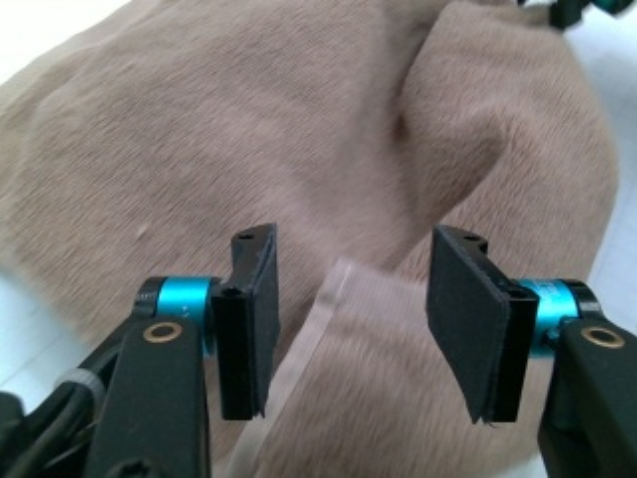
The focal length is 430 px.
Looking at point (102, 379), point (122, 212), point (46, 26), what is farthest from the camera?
point (46, 26)

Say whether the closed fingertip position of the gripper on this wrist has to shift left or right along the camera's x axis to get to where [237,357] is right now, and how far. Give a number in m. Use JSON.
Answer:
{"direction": "left", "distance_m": 0.022}

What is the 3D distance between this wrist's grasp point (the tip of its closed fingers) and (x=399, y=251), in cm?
7.9

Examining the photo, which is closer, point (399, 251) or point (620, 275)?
point (399, 251)

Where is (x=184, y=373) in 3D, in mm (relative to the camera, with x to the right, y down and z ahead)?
(-19, 19, 61)

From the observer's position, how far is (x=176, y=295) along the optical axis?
0.263 feet

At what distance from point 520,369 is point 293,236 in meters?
0.111

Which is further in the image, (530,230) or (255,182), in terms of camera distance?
(255,182)

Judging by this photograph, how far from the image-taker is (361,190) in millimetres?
204

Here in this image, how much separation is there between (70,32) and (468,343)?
1.004 ft

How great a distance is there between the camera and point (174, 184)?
0.170 meters

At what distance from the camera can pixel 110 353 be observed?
0.232 ft

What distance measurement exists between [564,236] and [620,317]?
7.5 cm

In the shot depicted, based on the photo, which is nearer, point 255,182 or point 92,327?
point 92,327

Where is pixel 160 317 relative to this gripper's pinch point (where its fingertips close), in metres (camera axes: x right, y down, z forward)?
(-0.035, 0.006, -0.039)

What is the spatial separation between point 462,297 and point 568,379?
2.4 cm

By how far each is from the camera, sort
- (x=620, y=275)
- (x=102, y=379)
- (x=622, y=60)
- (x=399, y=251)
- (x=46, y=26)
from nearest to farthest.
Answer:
(x=102, y=379), (x=399, y=251), (x=620, y=275), (x=46, y=26), (x=622, y=60)

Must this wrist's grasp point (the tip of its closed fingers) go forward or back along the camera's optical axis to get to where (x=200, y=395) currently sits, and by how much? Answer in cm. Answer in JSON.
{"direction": "back", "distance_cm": 5.6}

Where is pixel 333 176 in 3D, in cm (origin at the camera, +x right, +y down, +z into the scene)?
(0.7, -2.9, 20.1)

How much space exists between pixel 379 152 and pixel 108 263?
136mm

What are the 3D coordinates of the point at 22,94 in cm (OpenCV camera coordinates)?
(-15.9, -7.8, 22.9)

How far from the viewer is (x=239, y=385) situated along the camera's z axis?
76mm

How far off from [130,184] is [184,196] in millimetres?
22

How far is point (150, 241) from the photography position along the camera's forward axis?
164mm

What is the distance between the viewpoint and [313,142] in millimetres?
198

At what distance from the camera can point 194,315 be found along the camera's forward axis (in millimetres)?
79

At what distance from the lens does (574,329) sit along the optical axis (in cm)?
7.0
